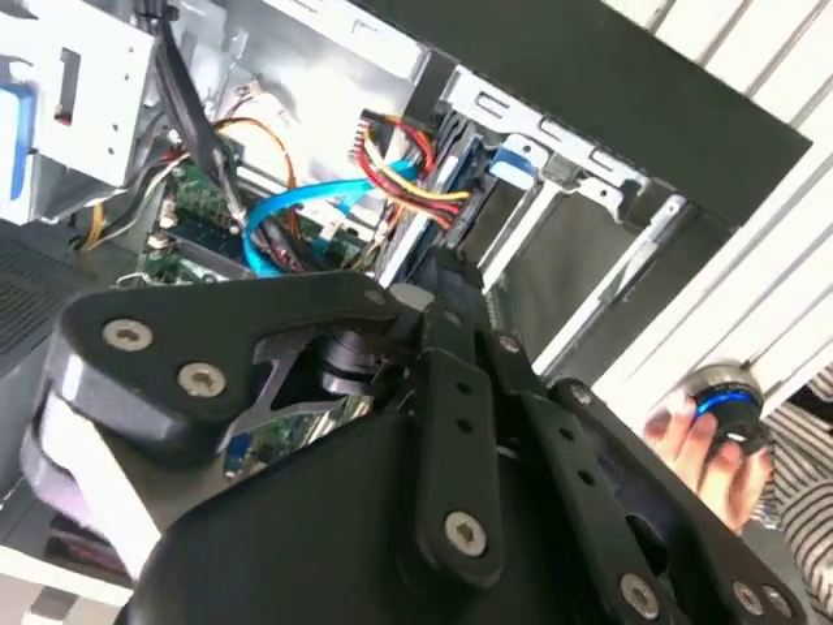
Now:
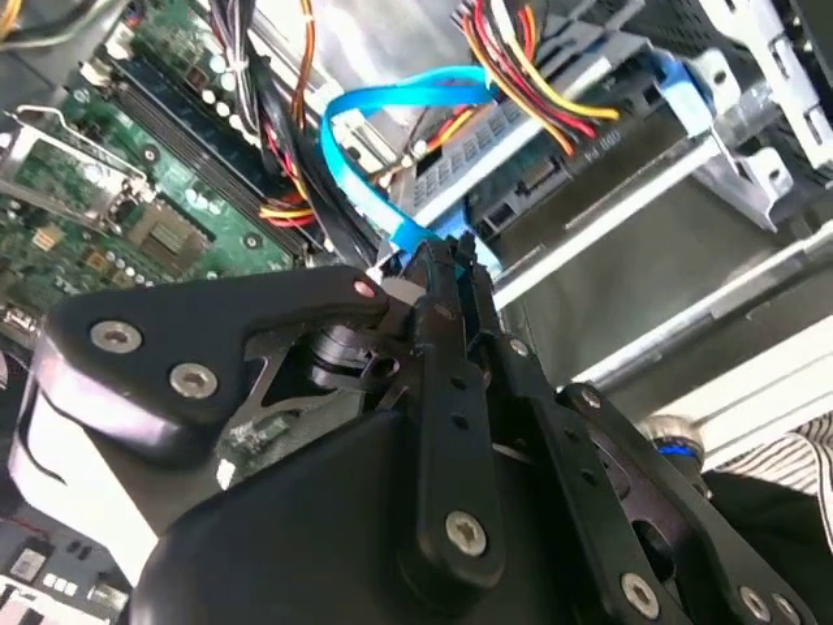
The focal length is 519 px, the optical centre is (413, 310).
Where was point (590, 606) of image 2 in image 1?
on the gripper
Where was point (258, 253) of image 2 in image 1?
hidden
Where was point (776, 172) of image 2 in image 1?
[604, 191]
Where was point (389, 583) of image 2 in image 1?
on the gripper
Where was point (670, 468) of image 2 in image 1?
on the gripper
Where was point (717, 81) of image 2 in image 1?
[527, 151]
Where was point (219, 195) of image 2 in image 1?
hidden
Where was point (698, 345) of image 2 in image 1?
[599, 329]
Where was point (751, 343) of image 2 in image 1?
[639, 317]
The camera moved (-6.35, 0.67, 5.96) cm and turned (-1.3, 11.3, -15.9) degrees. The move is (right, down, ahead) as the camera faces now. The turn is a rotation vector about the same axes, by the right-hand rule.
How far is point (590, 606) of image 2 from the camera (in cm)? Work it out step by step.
Same point in image 1: it moves with the camera, so can't triangulate
Estimated depth ≈ 6.4 cm
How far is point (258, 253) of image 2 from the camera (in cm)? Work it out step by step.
Same point in image 1: hidden, so can't triangulate
Estimated depth ≈ 33.0 cm
